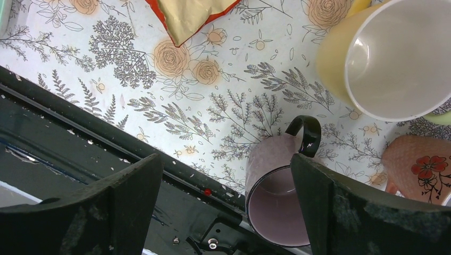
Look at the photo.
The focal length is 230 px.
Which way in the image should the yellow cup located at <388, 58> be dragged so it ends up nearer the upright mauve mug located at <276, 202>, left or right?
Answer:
left
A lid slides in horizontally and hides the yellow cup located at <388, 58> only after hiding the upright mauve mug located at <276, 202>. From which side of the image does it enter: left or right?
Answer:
left
